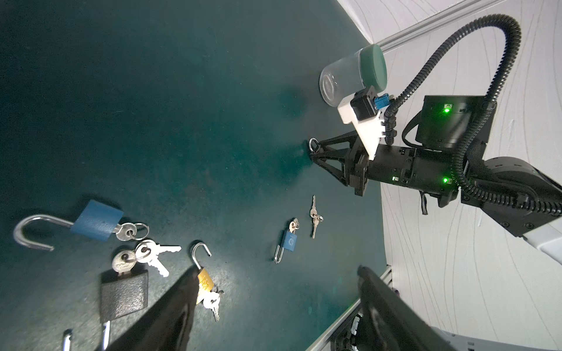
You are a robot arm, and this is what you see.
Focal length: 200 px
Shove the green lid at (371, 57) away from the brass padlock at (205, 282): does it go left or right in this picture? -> right
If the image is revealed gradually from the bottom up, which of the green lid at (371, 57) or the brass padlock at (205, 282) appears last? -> the green lid
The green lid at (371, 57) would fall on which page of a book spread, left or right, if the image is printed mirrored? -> left
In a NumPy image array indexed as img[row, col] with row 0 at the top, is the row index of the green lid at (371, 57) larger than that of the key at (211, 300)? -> no
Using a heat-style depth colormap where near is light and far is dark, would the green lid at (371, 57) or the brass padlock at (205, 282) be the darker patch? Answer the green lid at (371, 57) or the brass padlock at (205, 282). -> the green lid
